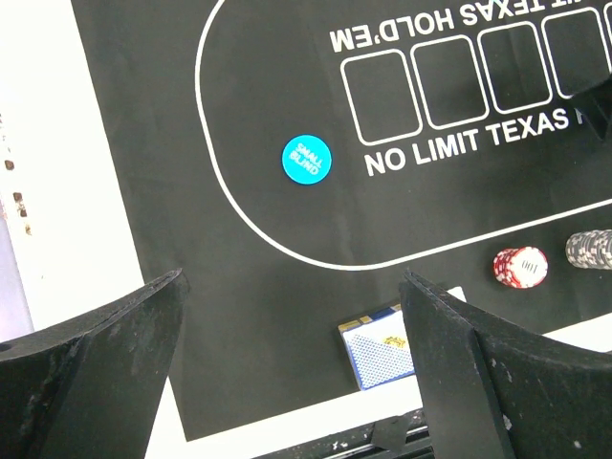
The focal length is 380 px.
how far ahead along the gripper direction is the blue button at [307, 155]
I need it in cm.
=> 22.7
